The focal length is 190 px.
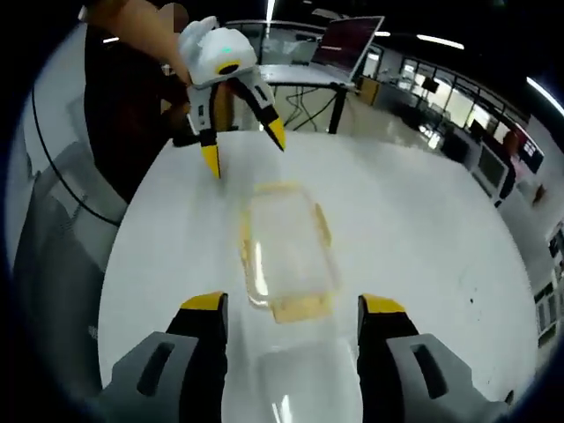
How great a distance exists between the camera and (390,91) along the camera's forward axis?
11.024ft

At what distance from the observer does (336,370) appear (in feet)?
0.456

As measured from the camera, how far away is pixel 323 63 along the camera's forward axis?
477 millimetres

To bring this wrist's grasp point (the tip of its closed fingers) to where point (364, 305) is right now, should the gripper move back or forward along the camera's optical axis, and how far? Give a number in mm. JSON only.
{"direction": "back", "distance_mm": 45}

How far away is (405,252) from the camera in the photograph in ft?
0.804

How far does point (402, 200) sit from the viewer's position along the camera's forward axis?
12.87 inches

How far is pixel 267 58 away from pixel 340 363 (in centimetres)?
603.6

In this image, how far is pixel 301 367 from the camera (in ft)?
0.461

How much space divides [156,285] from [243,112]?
2196mm

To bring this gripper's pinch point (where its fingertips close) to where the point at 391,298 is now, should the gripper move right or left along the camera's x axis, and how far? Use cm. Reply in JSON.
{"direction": "right", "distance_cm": 11.9}

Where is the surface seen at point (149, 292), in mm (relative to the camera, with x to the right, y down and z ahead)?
(-170, 95, 165)

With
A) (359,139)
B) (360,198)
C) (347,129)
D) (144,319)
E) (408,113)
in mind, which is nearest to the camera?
(144,319)

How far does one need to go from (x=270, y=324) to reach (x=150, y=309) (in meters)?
0.144

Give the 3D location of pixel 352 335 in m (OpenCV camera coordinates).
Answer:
(0.069, 0.133, 0.166)

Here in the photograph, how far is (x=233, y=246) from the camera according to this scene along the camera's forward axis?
0.225m

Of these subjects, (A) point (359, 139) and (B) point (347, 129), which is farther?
(B) point (347, 129)

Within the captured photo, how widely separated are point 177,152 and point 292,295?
1.262ft

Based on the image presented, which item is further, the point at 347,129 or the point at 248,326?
the point at 347,129

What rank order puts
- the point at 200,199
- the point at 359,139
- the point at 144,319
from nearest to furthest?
the point at 144,319 < the point at 200,199 < the point at 359,139

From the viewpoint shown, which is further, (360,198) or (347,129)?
(347,129)

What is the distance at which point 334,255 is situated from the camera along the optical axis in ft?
0.762

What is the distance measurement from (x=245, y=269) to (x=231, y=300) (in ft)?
0.137

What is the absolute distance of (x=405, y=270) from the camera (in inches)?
8.82

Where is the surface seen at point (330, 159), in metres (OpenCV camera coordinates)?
(0.086, -0.116, 0.382)

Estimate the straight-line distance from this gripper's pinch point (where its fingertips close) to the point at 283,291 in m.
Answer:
0.076

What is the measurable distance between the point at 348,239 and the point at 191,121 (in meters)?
0.260

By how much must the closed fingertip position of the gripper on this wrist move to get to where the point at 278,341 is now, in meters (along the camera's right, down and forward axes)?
(-0.022, 0.074, 0.031)
